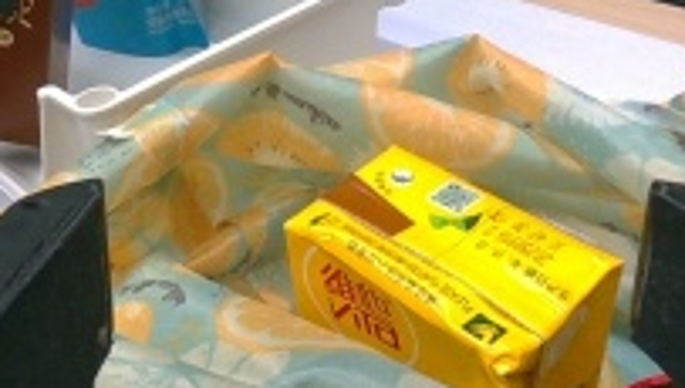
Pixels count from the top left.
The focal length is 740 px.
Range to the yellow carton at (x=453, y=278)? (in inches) 5.9 in.
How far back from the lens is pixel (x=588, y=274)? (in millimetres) 149 mm.
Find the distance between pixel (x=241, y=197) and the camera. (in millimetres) 257 mm.
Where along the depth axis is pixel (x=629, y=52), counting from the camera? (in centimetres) 43.6 cm.
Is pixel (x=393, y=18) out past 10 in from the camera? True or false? True.
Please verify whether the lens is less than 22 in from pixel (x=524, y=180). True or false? True.
